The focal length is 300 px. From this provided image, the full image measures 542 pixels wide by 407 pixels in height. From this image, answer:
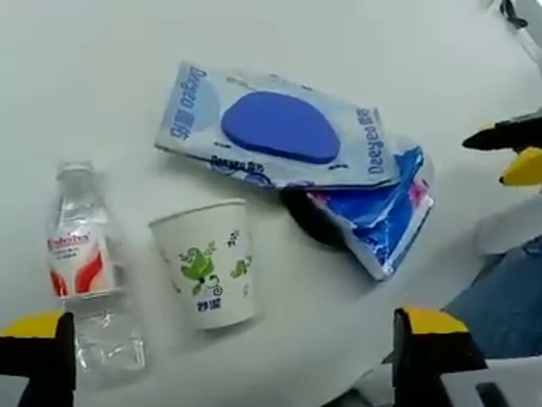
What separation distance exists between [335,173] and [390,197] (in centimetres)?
5.6

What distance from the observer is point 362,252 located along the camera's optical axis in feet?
0.789

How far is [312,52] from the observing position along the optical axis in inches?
13.52

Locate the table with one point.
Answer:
(55,60)

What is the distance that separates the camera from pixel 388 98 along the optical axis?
35.5 cm

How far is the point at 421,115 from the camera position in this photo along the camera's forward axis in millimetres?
366

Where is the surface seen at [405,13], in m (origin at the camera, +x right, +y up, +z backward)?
(0.284, 0.366, -0.461)

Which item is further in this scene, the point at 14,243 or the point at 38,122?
the point at 38,122

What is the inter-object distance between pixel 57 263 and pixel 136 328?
3.36 inches

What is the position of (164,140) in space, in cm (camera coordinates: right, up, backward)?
(-8.4, 4.9, -22.1)

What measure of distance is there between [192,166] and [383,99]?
257mm

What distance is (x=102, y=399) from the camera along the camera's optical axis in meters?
0.179

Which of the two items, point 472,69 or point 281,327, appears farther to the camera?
point 472,69

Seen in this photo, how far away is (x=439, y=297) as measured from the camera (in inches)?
11.47

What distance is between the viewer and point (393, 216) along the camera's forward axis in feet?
0.863

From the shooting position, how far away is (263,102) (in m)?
0.270

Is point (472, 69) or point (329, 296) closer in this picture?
point (329, 296)

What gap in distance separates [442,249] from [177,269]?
294 millimetres
